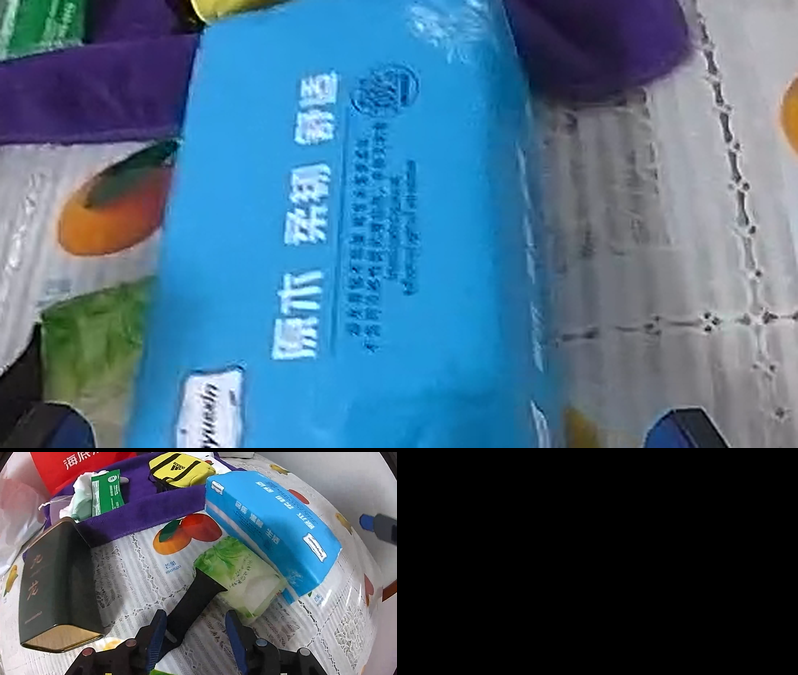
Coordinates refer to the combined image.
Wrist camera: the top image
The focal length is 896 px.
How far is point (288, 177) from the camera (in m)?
0.209
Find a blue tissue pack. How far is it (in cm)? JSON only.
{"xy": [352, 275], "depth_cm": 18.7}
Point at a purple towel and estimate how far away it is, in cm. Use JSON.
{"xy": [585, 14], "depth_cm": 26.7}
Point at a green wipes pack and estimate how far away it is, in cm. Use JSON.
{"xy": [91, 332], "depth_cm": 25.2}
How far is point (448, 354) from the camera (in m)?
0.172
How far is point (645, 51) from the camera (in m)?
0.268
